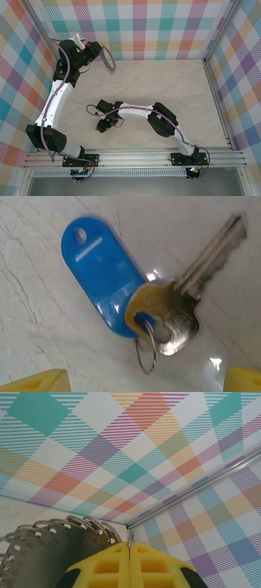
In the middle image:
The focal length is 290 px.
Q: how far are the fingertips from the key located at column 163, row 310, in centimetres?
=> 2.4 cm
